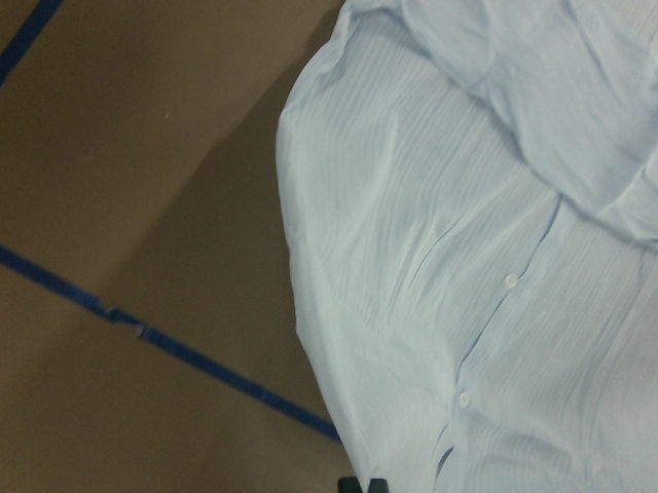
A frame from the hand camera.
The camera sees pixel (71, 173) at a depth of 311mm.
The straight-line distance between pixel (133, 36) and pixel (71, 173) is 100mm.
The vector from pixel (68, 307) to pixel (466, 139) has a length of 316mm.
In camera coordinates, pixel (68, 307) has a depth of 316mm.
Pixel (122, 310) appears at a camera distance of 328mm.
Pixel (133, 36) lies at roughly 317mm from the camera.
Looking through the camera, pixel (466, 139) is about 381mm away.
